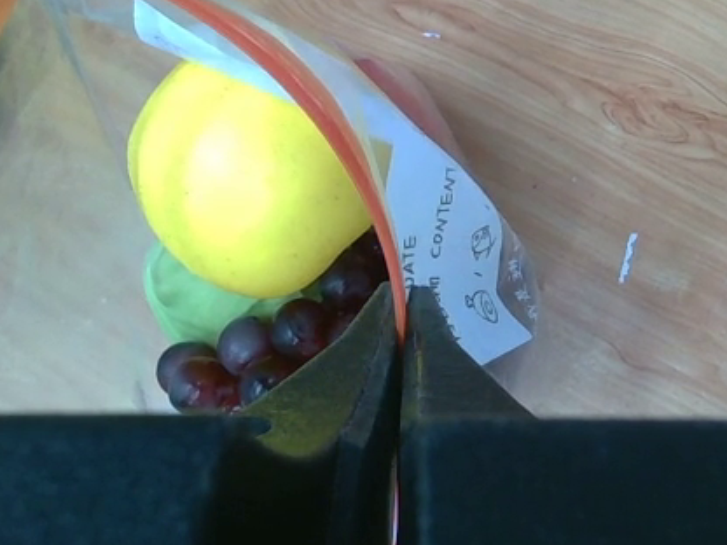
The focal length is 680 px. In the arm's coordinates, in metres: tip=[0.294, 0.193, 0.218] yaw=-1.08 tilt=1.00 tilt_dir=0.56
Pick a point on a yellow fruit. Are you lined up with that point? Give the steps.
Yellow fruit: pixel (243, 191)
Spot straight below the gripper: (461, 305)
Error right in the image ≈ -0.044 m
Error up in the image ≈ 0.028 m
Image right, in the arm's axes = (cos(yaw), sin(yaw)) = (cos(-1.08), sin(-1.08)) = (0.471, -0.882)
Image up, in the arm's axes = (-sin(yaw), cos(yaw)) = (0.882, 0.471)
Move = error right * image right + error up * image up = -0.044 * (0.471, -0.882) + 0.028 * (0.882, 0.471) = (0.004, 0.052) m
Target = tip + move = (0.294, 0.193) + (0.004, 0.052) = (0.298, 0.245) m
Length of the move = sqrt(0.004^2 + 0.052^2) = 0.052 m
Lined up (within 0.02 m)? 0.052 >= 0.02, so no
